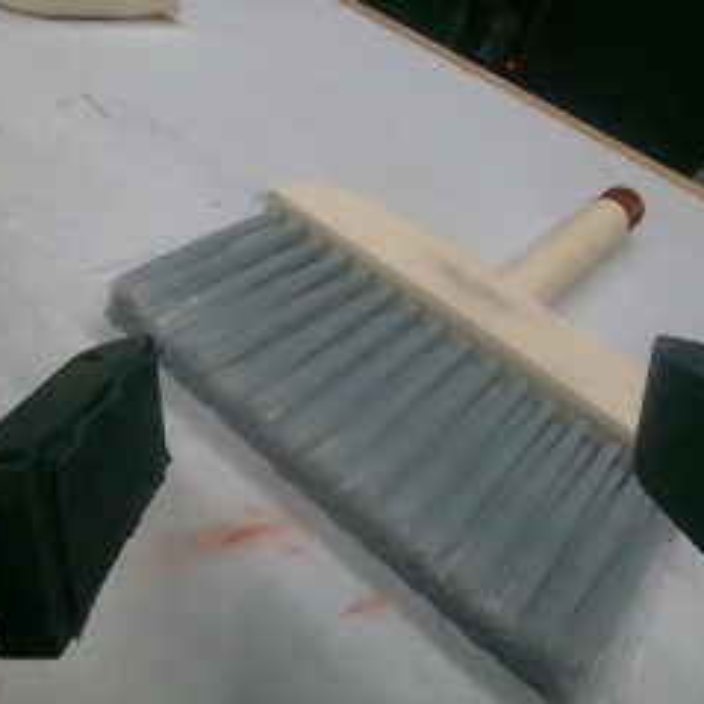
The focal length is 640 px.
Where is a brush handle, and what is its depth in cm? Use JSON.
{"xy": [552, 266], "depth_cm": 23.7}
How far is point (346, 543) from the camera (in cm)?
14.7
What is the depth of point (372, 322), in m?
0.186
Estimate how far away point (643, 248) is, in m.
0.315
